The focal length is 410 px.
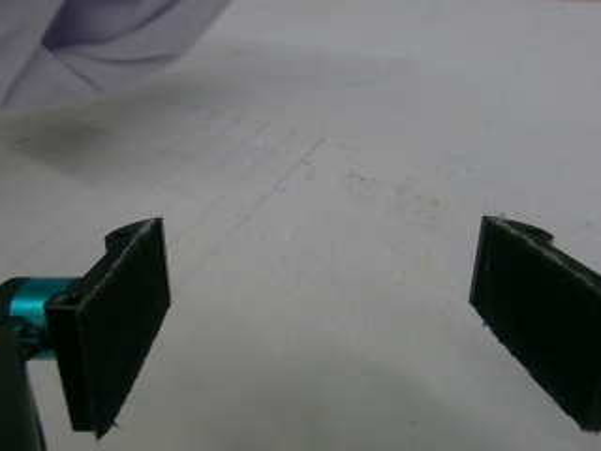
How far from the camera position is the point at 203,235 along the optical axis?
0.180 meters

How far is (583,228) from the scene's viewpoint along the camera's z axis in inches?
6.52

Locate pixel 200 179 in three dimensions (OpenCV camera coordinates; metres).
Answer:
(-0.053, -0.024, 0.211)

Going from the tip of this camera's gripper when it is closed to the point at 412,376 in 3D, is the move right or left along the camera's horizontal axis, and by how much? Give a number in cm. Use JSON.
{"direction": "right", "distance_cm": 3.2}

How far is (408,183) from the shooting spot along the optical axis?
195 mm

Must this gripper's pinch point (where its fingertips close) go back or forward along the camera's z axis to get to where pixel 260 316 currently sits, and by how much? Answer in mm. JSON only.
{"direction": "forward", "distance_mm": 34}

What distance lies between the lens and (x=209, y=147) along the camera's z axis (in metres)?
0.233

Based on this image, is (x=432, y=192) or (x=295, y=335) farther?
(x=432, y=192)

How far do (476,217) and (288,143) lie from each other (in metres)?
0.105

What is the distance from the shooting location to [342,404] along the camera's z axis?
0.122 metres

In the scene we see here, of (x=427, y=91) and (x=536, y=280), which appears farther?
(x=427, y=91)

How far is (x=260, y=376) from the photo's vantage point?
130 millimetres

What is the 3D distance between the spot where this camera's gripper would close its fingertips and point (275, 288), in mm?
48

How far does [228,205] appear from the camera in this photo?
7.62 inches

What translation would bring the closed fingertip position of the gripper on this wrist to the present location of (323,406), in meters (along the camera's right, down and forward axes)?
(0.004, 0.048, 0.009)

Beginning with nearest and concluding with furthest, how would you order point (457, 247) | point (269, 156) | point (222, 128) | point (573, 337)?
point (573, 337)
point (457, 247)
point (269, 156)
point (222, 128)

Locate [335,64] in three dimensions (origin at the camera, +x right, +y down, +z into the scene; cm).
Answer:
(2.5, -11.8, 30.0)

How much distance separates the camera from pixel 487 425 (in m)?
0.115

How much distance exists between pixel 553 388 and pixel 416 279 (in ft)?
0.257

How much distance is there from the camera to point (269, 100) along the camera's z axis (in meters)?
0.269

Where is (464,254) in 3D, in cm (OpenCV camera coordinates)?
(6.3, 1.1, 16.1)

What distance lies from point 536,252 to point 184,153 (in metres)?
0.194

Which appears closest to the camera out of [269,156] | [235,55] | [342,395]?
[342,395]

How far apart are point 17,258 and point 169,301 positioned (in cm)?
12.4

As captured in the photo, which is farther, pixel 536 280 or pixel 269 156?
pixel 269 156

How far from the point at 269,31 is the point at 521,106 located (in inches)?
9.07

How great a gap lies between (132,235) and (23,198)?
6.84 inches
